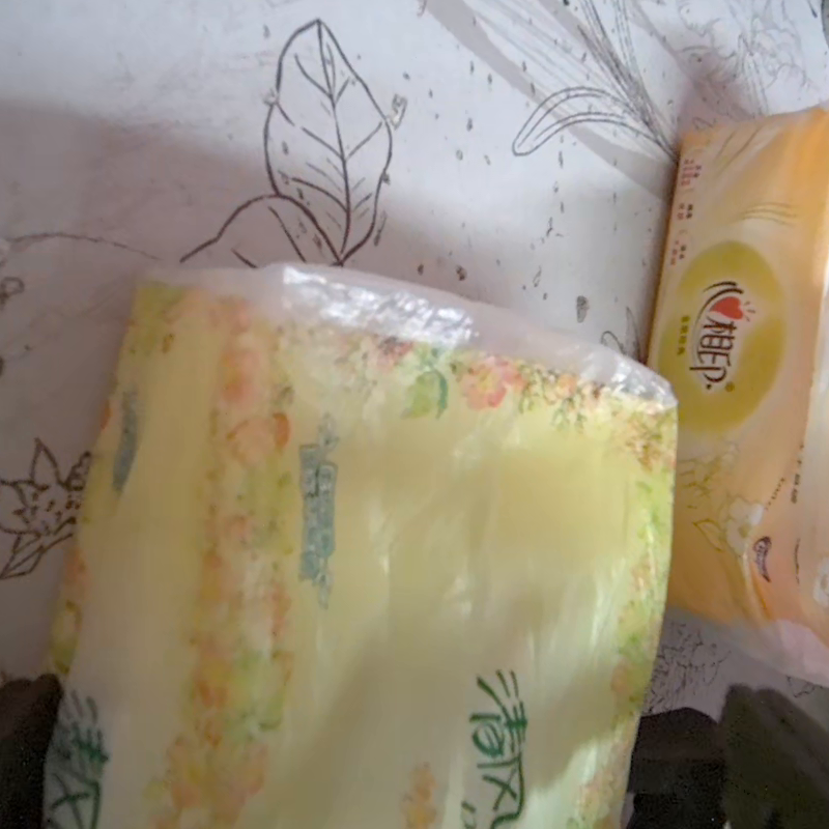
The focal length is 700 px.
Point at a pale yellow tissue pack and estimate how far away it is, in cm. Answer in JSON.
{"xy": [369, 525], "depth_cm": 8.8}
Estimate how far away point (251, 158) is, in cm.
12.2
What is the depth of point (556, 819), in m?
0.105
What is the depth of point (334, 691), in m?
0.086
